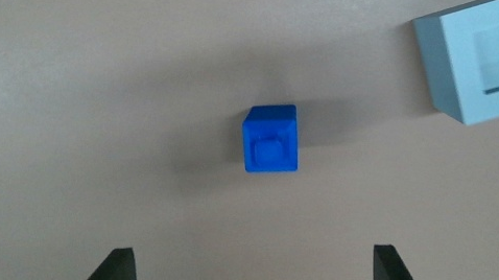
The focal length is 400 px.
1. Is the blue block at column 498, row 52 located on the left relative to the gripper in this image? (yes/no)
No.
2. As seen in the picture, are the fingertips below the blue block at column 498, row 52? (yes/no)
Yes.
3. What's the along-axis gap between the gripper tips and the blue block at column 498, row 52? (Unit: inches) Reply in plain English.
Along the gripper's pointing direction, the blue block at column 498, row 52 lies ahead of the fingertips by 6.9 inches.
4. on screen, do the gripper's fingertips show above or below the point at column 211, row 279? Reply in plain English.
The gripper's fingertips appear above the point at column 211, row 279 in the 2D image.
